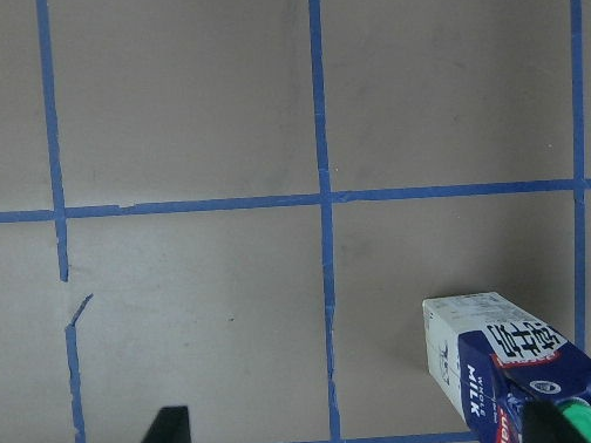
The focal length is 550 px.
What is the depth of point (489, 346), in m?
0.39
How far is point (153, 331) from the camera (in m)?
0.51
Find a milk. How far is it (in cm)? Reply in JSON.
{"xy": [515, 376], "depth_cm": 35.0}
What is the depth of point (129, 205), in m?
0.50
